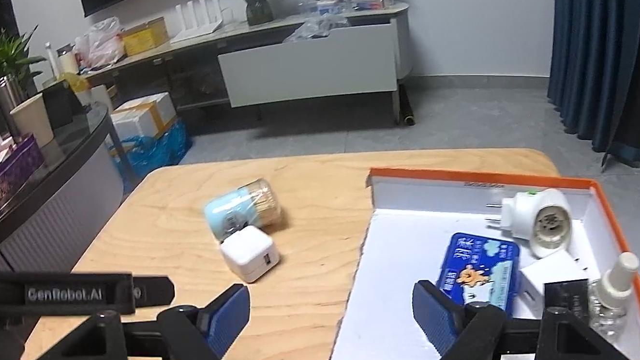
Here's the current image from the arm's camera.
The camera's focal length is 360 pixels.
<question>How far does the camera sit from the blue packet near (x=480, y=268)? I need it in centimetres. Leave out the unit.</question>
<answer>24.9</answer>
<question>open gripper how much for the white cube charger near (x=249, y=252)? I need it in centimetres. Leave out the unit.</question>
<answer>4.7</answer>
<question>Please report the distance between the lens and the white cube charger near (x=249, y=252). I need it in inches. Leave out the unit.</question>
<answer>12.2</answer>
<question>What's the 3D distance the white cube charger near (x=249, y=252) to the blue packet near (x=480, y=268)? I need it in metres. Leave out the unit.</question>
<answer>0.191</answer>
